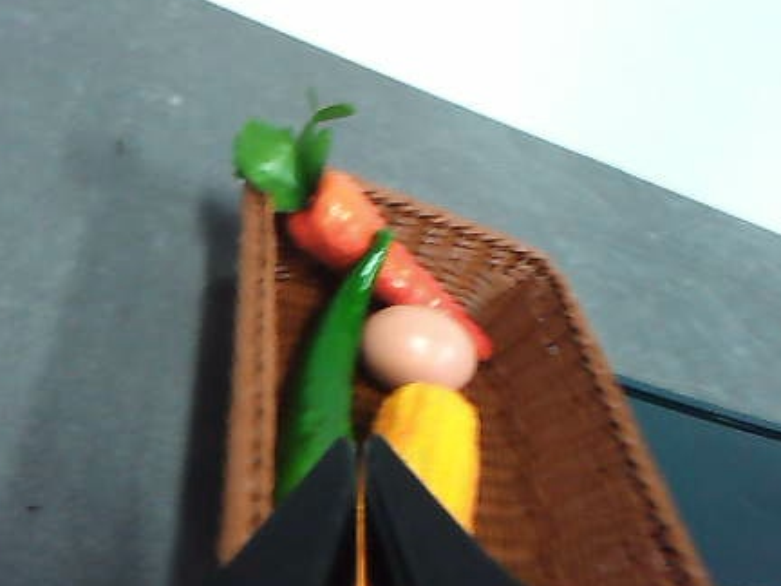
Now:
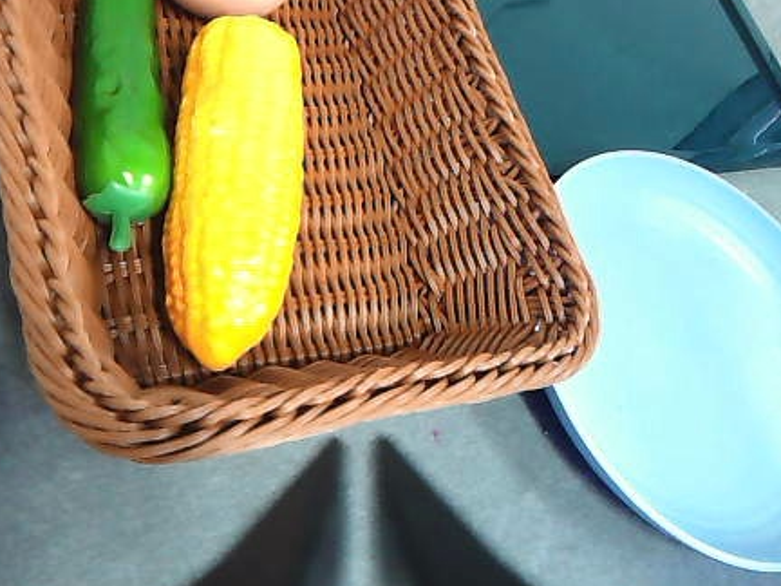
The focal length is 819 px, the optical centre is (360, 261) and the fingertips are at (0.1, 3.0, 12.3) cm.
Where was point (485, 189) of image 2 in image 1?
out of view
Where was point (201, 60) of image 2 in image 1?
[395, 411]
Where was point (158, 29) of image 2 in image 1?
[352, 390]
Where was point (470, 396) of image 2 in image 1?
out of view
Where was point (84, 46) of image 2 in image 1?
[297, 386]
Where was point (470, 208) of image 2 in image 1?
out of view
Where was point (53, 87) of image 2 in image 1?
[272, 408]
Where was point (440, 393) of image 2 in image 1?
out of view
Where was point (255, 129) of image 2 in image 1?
[439, 473]
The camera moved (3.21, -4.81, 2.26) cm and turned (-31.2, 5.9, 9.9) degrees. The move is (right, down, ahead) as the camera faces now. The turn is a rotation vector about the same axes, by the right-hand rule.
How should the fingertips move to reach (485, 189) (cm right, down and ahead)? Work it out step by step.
Match in image 1: out of view, so can't triangulate
Depth: about 33.2 cm
Right of the camera = (x - centre x) * depth / focal length = (485 - 360) * 33.2 / 819 = 5.1 cm
Down from the camera = (y - centre y) * depth / focal length = (189 - 261) * 33.2 / 819 = -2.9 cm
From the fingertips = (right, down, depth) - fingertips = (5.1, -2.9, 33.2) - (0.1, 3.0, 12.3) = (5.0, -5.9, 20.9) cm
Is that point where the fingertips would close? no
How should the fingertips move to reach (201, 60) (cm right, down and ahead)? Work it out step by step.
Match in image 1: (395, 411)
Lens distortion: small
Without the rotation = (395, 411) rotated by (31.2, -5.9, -9.9) degrees = (294, -50)
Parallax in y = -50 - 60 = -110 px
Pixels from centre = -50 - 261 = -311 px
Depth = (focal length * move down - pixels from centre * move ahead) / parallax = (819 * (-4.81) - (-311) * 2.26) / (-110) = (-3939.39 - (-702.86)) / (-110) = -3236.53 / (-110) = 29.4 cm
Right of the camera = (x - centre x) * depth / focal length = (201 - 360) * 29.4 / 819 = -5.7 cm
Down from the camera = (y - centre y) * depth / focal length = (60 - 261) * 29.4 / 819 = -7.2 cm
From the fingertips = (right, down, depth) - fingertips = (-5.7, -7.2, 29.4) - (0.1, 3.0, 12.3) = (-5.8, -10.2, 17.1) cm
Is that point where the fingertips would close? no
